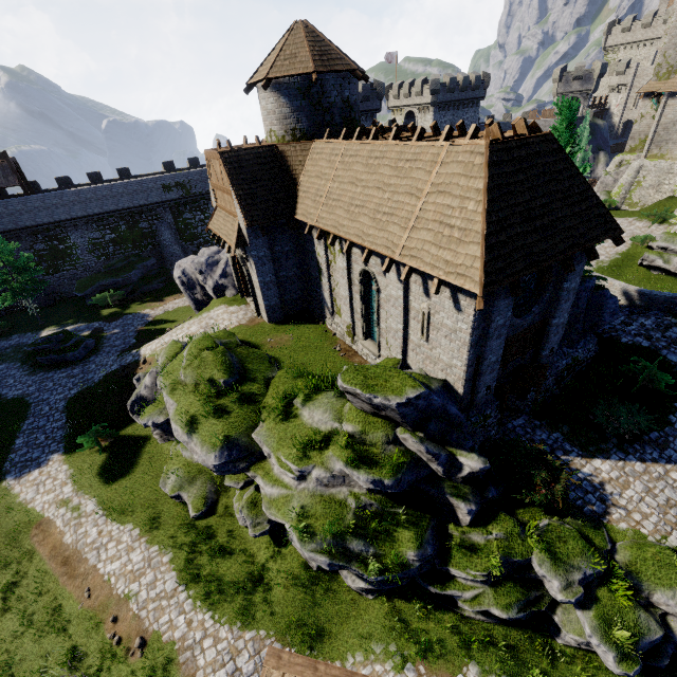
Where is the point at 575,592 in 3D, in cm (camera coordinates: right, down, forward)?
(688, 737, 981)

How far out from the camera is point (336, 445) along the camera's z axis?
11.4 meters

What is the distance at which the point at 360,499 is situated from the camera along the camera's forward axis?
36.3 ft

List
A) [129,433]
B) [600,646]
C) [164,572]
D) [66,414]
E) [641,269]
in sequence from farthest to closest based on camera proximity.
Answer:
[641,269]
[66,414]
[129,433]
[164,572]
[600,646]

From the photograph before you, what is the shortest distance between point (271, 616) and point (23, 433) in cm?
1906

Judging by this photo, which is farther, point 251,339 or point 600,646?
point 251,339

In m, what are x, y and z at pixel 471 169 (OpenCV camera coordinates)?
(3.85, -4.89, 9.81)

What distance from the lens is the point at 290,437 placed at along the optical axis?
40.2 feet

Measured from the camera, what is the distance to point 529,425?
1438 centimetres

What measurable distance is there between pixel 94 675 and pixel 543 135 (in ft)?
75.8

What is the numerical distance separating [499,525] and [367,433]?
508 centimetres

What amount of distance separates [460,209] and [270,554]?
13965 millimetres

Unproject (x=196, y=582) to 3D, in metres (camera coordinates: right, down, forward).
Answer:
(-5.39, 9.23, 12.82)

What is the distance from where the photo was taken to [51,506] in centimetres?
1627

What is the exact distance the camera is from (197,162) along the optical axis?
140 ft

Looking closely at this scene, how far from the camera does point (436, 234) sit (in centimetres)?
1044

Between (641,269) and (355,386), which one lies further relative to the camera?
(641,269)

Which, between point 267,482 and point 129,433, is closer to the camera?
point 267,482

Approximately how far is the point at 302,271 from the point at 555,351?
13.5m

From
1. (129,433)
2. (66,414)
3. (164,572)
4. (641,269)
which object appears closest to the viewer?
(164,572)

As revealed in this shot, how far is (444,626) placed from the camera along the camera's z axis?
10.9 metres

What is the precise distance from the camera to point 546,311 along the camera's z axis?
41.8 ft

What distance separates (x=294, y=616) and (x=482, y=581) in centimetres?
647
